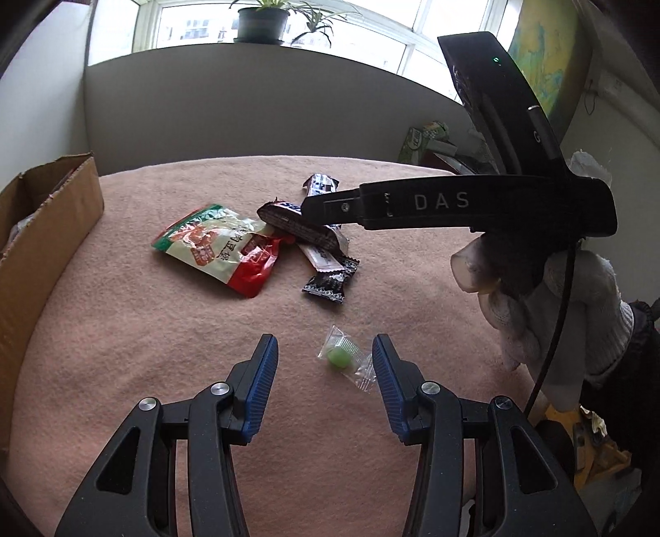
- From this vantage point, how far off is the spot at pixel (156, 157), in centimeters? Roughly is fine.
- 55 centimeters.
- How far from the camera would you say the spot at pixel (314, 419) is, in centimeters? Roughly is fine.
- 12 centimeters.
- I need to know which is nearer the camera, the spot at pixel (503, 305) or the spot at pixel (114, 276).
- The spot at pixel (503, 305).
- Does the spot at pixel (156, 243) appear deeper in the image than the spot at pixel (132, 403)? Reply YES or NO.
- YES.
